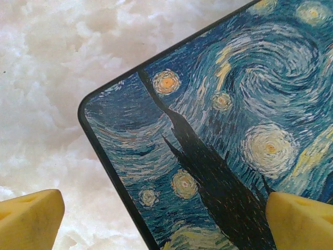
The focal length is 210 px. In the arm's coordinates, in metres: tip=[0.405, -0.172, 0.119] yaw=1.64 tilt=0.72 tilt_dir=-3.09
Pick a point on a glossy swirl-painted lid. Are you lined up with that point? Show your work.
Glossy swirl-painted lid: at (234, 130)
Where the gripper would land if lowered straight down: (163, 198)
Error right in the image ~ 0.042 m
Error up in the image ~ 0.039 m
Image right, in the arm's axes = (cos(yaw), sin(yaw)) = (cos(1.64), sin(1.64)) = (-0.069, 0.998)
Image up, in the arm's axes = (-sin(yaw), cos(yaw)) = (-0.998, -0.069)
Move = error right * image right + error up * image up = 0.042 * (-0.069, 0.998) + 0.039 * (-0.998, -0.069) = (-0.042, 0.039) m
Goal = tip + move = (0.405, -0.172) + (-0.042, 0.039) = (0.363, -0.133) m
Distance to move = sqrt((-0.042)**2 + 0.039**2) = 0.057 m
Lined up (within 0.02 m)? 0.057 >= 0.02, so no
